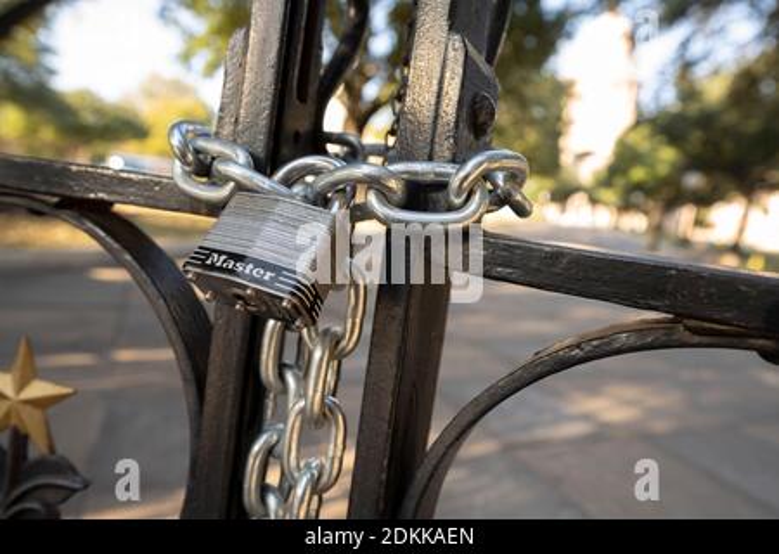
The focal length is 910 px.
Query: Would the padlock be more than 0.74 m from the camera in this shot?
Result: nope
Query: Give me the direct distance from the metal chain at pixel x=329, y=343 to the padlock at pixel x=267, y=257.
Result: roughly 0.053 m
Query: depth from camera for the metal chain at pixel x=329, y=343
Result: roughly 0.347 m
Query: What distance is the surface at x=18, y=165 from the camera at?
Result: roughly 0.401 m
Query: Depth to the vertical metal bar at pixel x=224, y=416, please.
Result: roughly 0.387 m
